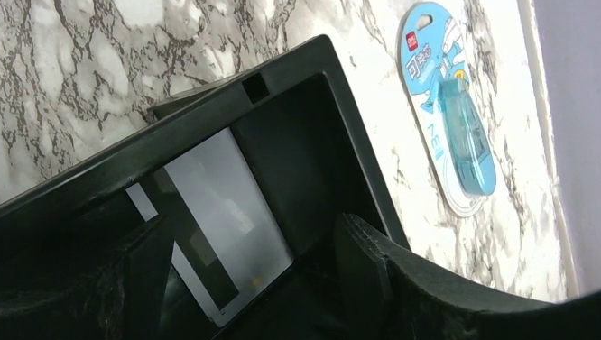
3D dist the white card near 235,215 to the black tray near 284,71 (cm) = 9.6
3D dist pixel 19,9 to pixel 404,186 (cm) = 23.6
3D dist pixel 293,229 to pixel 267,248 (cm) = 1.7
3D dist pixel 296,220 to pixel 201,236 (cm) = 4.7
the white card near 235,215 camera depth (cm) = 19.1
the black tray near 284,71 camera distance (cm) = 11.5
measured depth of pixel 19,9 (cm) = 13.6
